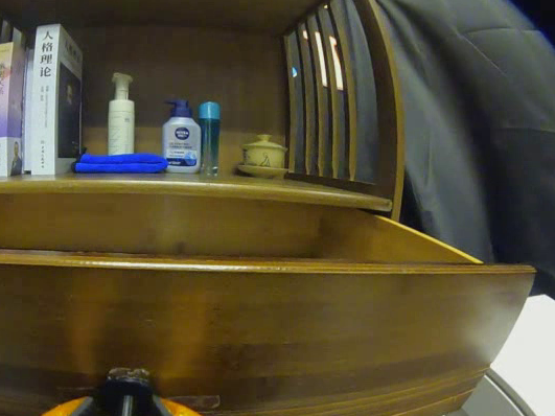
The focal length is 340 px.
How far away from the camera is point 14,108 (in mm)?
351

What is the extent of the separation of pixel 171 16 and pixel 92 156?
0.38 m

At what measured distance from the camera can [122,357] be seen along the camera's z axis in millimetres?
114

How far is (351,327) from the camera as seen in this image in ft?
0.48

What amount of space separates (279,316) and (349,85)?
41.2 centimetres

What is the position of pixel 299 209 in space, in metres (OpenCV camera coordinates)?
(0.029, 0.002, 0.456)

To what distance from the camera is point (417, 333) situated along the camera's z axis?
0.17 meters

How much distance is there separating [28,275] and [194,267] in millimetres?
62

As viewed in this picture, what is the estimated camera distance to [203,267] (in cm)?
11.9

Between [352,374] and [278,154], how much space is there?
0.46 metres

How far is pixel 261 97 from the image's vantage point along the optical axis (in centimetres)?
66.5

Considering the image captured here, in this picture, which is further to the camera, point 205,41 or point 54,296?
point 205,41

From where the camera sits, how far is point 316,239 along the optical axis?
0.47m

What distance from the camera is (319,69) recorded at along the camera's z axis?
534 millimetres

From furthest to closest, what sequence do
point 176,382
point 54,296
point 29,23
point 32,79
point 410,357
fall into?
point 29,23 → point 32,79 → point 410,357 → point 176,382 → point 54,296

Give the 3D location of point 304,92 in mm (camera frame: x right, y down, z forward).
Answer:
(67, -234, 590)

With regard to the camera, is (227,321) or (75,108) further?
(75,108)

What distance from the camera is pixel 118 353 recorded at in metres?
0.11

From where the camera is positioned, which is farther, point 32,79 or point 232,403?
point 32,79

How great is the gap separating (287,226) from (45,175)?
1.046 feet

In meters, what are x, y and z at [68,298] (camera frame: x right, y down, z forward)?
(-0.074, 0.037, 0.102)

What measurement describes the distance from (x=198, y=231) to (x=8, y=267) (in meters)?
0.32

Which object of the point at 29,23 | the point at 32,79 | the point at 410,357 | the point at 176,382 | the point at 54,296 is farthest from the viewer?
the point at 29,23
